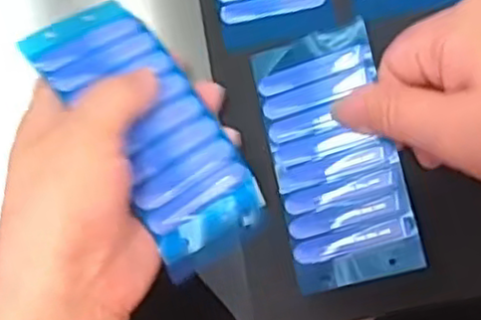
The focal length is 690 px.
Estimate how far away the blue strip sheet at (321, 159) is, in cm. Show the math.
Edges: (307, 35), (365, 283)
True size: about 11.6 cm
Apparent size = sqrt((365 - 307)^2 + (283 - 35)^2) = 255 px
Depth = focal length * true size / apparent size = 690 * 11.6 / 255 = 31.4 cm
